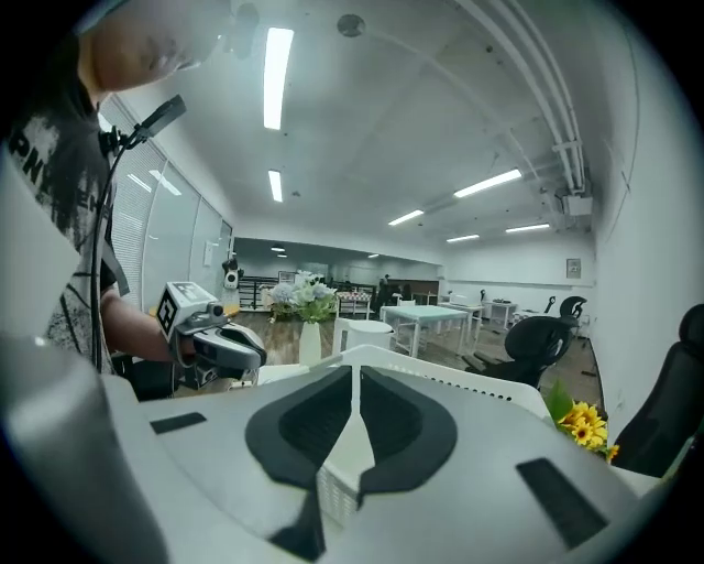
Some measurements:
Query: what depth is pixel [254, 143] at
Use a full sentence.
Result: Pixel [254, 143] appears at a camera distance of 2.41 metres.
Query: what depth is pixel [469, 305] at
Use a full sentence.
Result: Pixel [469, 305] appears at a camera distance of 3.17 metres.
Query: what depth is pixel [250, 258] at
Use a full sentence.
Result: Pixel [250, 258] appears at a camera distance of 5.03 metres.
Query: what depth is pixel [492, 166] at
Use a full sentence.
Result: Pixel [492, 166] appears at a camera distance of 2.39 metres.
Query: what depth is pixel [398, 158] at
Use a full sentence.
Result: Pixel [398, 158] appears at a camera distance of 2.87 metres.
